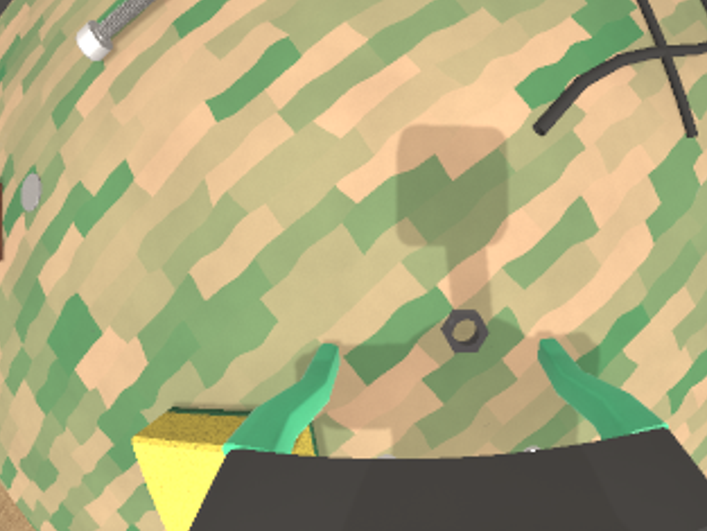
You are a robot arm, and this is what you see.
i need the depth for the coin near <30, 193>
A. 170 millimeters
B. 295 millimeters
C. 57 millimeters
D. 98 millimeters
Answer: A
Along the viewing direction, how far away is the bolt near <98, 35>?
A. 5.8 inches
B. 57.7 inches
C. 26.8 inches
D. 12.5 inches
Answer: A
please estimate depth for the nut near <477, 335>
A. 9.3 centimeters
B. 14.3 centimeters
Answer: B
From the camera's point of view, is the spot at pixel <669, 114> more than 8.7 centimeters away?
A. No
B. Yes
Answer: B
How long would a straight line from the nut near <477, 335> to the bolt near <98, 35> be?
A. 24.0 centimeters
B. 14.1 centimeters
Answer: A
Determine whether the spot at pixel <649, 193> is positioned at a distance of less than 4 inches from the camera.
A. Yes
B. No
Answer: B
